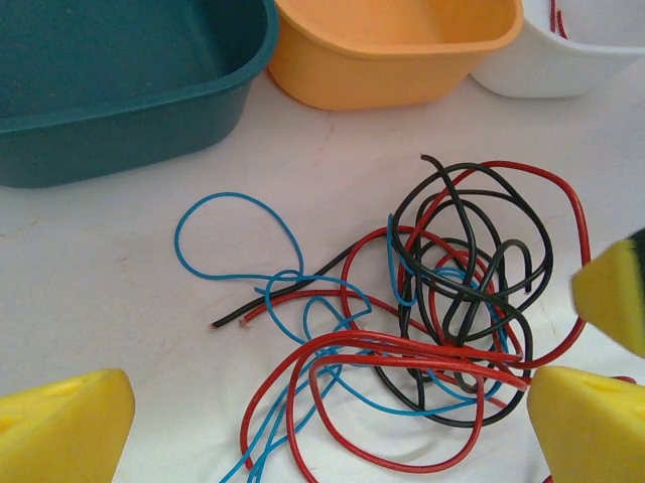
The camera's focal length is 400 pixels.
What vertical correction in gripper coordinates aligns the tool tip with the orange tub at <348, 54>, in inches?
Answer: up 2.8 in
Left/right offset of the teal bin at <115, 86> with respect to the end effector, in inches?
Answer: left 4.6 in
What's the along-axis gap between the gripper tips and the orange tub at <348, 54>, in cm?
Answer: about 14.6 cm
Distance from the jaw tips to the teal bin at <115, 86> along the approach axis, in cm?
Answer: about 16.1 cm
